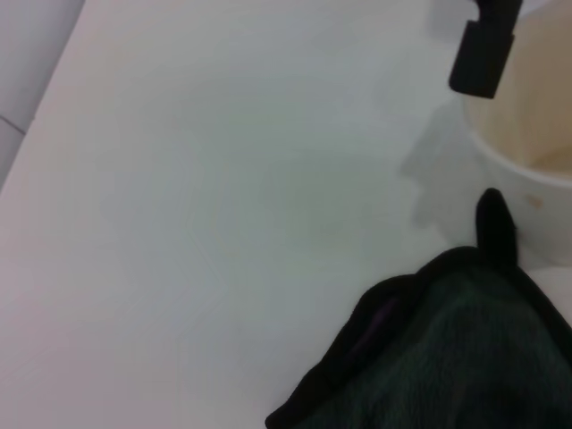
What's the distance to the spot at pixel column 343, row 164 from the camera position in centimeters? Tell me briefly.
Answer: Estimated at 27.7 cm.
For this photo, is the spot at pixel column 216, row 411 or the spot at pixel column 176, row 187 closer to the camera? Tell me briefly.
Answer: The spot at pixel column 216, row 411 is nearer the lens.
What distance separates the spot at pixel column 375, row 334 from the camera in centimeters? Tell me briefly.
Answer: Roughly 22.7 cm from the viewpoint.
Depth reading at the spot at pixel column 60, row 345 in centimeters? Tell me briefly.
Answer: The spot at pixel column 60, row 345 sits about 29.9 cm away.
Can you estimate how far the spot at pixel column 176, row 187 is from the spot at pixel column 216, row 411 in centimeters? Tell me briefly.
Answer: My estimate is 13.0 cm.
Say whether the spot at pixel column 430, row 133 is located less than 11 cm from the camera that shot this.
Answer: No
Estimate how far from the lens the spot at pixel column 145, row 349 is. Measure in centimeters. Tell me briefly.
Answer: I'd say 27.6 cm.
